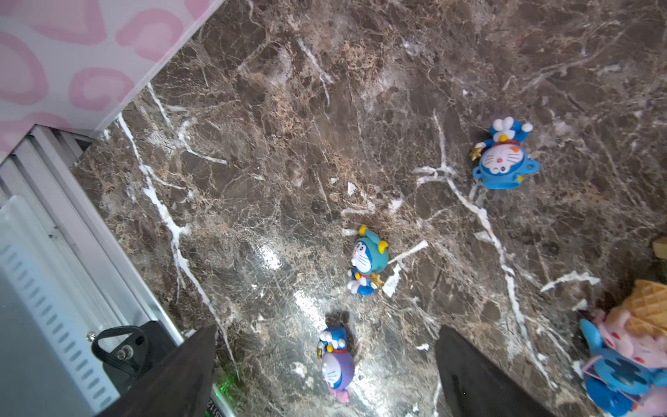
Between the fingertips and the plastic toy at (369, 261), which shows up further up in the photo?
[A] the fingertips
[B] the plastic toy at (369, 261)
[B] the plastic toy at (369, 261)
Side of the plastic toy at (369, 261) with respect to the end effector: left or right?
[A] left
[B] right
[B] right
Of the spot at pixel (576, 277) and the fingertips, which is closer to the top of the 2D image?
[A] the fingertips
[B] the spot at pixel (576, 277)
[B] the spot at pixel (576, 277)
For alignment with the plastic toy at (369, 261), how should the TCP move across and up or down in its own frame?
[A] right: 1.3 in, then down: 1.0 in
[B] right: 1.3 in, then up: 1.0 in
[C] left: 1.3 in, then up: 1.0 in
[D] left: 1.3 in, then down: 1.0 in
[A] right: 1.3 in, then down: 1.0 in
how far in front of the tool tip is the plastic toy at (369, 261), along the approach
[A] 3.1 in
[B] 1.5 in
[A] 3.1 in
